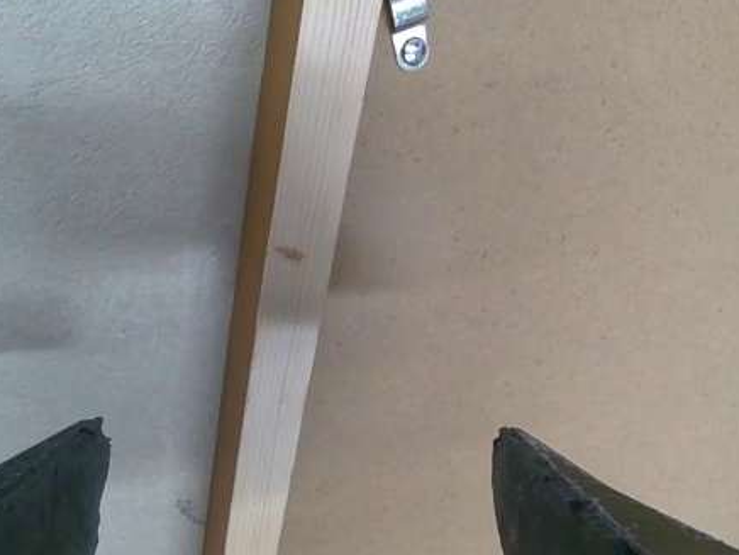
> What's the z-distance of the metal clip near (405, 7) from the camera? No need to be exact.
approx. 15 centimeters
> What's the as-the-crow-flies distance from the metal clip near (405, 7) to pixel (319, 448)? No need to be exact.
approx. 12 centimeters
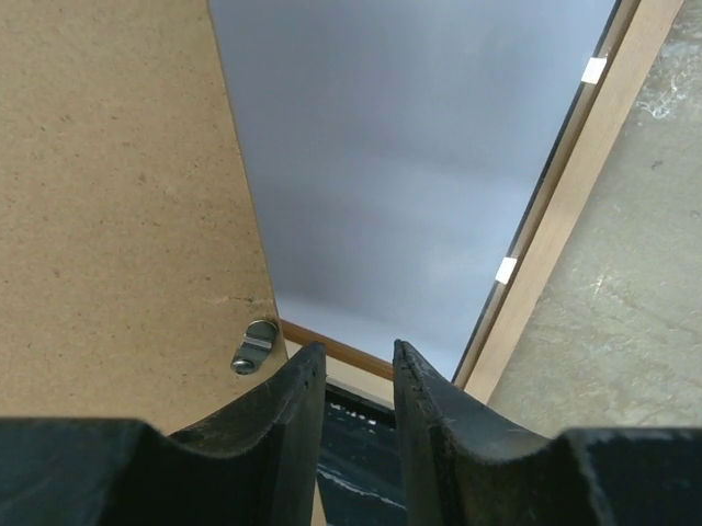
> What's the z-distance of pixel (281, 145) from the camera? No need to be exact.
approx. 27 centimeters
> What's the as-the-crow-flies distance from pixel (281, 145) to pixel (652, 78)? No need to be exact.
approx. 18 centimeters
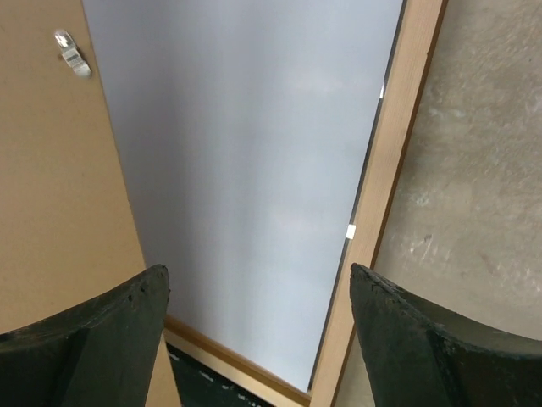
> What's the z-distance of the frame rail near (392, 170) from the camera? No need to be exact.
approx. 21 centimeters
> What's the as-the-crow-flies distance from pixel (26, 179) to the small metal clip near (69, 52)? No need to be exact.
approx. 6 centimeters
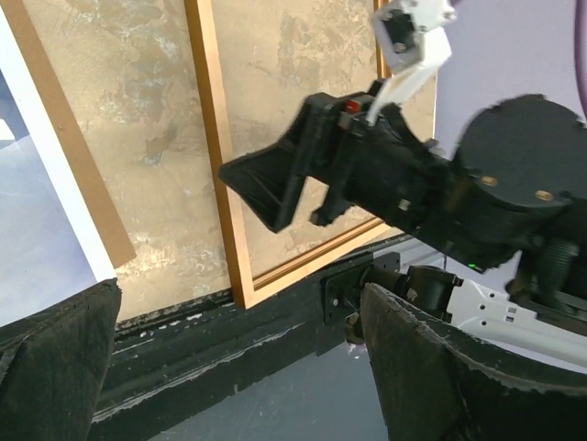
> What's the z-distance of the flat backing board near (71, 138) from the camera? No need to be exact.
approx. 29 centimeters
> What's the as-the-crow-flies distance from pixel (234, 121) to the flat backing board near (71, 138)? No need to be exact.
approx. 16 centimeters
